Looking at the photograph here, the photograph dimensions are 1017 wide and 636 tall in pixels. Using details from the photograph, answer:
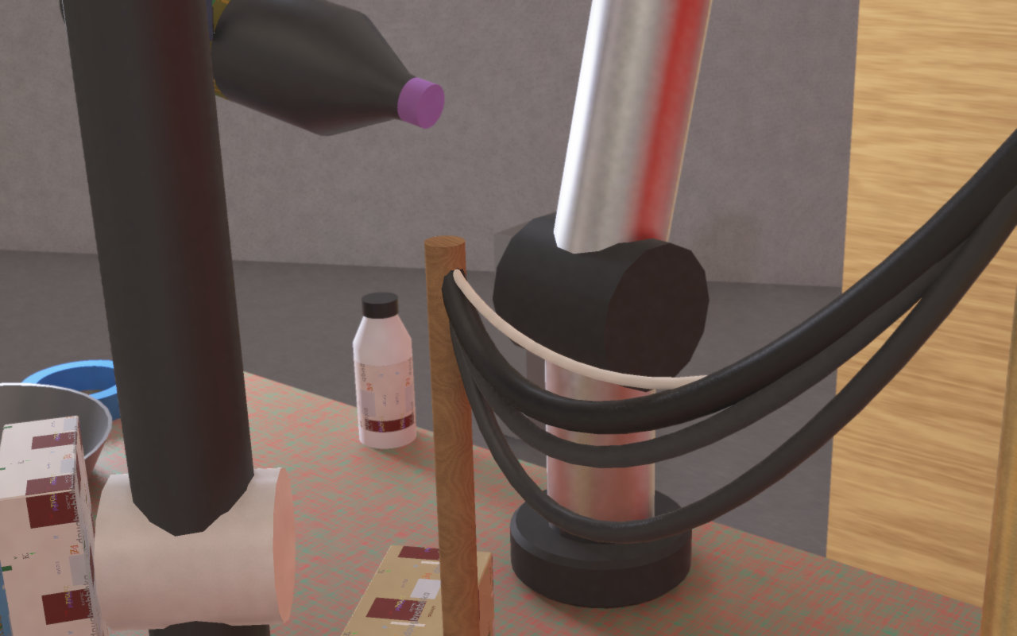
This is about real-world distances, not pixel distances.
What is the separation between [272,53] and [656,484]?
228.9cm

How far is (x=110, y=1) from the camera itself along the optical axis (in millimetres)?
569

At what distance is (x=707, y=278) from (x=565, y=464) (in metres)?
3.606

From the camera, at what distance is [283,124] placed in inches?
180.41

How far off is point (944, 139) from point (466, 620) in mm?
1608

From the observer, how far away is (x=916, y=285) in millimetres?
362

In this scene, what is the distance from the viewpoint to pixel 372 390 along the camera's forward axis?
111.2 centimetres

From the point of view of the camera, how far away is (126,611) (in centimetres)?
66.6

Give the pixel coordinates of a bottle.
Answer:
(384, 374)

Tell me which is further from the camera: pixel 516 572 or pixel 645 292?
pixel 516 572

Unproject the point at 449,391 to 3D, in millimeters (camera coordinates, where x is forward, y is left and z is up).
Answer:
(586, 26, -32)

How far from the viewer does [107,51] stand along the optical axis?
1.892ft

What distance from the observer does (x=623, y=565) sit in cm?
87.4

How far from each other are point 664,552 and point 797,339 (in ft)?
1.669

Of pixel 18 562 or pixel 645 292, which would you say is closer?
pixel 18 562

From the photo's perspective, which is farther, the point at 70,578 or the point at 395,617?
the point at 395,617

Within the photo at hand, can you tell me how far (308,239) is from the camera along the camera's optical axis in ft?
15.436

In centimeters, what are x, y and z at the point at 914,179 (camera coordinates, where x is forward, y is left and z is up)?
(207.4, -62.3, 21.3)
